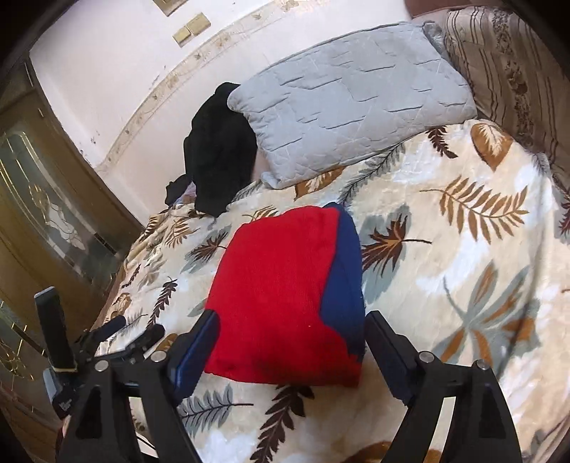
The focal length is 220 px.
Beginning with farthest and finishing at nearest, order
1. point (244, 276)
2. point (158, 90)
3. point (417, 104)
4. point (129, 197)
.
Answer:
point (129, 197)
point (158, 90)
point (417, 104)
point (244, 276)

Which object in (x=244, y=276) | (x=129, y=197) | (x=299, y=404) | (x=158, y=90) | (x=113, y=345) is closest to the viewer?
(x=299, y=404)

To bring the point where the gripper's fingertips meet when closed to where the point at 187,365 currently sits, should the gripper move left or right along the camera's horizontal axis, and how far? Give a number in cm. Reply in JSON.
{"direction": "left", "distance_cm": 4.2}

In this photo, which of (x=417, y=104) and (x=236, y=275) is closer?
(x=236, y=275)

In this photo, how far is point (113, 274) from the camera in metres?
1.010

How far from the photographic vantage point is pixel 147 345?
0.168 meters

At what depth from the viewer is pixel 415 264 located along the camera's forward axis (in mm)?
231

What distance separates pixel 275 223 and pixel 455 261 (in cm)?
25.2

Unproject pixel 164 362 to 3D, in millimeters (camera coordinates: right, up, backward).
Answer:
(-50, -44, -69)

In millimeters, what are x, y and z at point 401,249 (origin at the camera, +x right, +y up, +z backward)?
(144, 3, -257)

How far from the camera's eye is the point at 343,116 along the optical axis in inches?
14.96

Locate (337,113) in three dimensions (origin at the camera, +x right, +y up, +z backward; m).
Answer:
(0.100, 0.287, -0.384)

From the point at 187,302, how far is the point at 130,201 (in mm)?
1239

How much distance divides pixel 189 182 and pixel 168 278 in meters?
0.557

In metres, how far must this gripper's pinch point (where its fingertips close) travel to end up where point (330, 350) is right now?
0.086

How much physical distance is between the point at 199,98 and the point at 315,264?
3.052ft

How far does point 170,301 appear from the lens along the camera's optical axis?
434 millimetres

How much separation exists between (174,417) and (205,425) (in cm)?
24.6

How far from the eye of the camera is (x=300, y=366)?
189 mm

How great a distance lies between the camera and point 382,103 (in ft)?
1.141

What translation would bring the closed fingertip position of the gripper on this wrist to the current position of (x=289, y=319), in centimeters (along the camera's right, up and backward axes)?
(-0.1, -3.0, -7.9)

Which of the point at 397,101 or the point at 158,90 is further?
the point at 158,90

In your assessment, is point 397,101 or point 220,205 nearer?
point 397,101

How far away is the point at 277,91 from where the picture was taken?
1.392ft

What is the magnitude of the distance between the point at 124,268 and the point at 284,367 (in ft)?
2.957

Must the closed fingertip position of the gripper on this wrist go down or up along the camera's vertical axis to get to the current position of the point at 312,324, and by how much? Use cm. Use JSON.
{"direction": "down", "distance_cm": 3.3}

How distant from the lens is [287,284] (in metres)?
0.236
